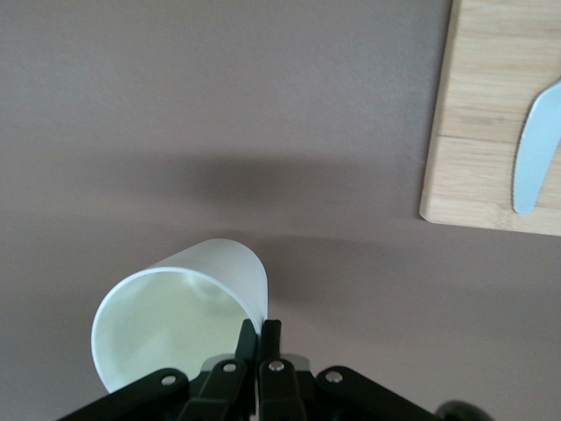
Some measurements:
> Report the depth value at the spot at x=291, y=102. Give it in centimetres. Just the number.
23.0
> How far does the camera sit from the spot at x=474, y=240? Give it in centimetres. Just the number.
23.6
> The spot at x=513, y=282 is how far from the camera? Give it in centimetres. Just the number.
23.8
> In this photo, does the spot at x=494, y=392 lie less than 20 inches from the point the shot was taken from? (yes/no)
yes
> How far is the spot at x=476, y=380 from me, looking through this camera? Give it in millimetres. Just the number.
258
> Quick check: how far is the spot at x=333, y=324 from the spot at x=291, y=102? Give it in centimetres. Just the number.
16.4
